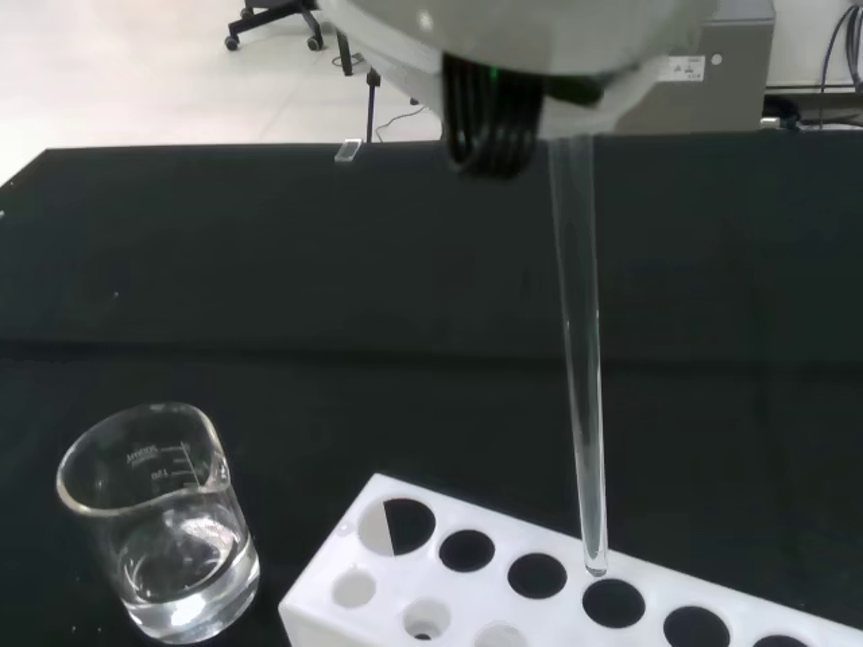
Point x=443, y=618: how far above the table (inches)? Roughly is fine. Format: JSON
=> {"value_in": 3}
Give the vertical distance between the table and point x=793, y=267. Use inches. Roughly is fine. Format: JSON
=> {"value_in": 0}
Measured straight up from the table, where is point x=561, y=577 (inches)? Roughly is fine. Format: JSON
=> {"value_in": 3}
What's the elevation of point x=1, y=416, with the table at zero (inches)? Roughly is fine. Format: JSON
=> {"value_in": 0}
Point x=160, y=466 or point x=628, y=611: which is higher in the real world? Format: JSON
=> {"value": "point x=628, y=611"}
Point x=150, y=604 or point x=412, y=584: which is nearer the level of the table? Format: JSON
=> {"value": "point x=150, y=604"}
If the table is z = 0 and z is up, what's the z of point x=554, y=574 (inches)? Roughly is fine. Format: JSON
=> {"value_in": 3}
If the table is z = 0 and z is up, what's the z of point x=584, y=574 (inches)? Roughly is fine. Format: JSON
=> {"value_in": 4}
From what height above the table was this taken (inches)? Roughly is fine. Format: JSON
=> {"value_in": 14}
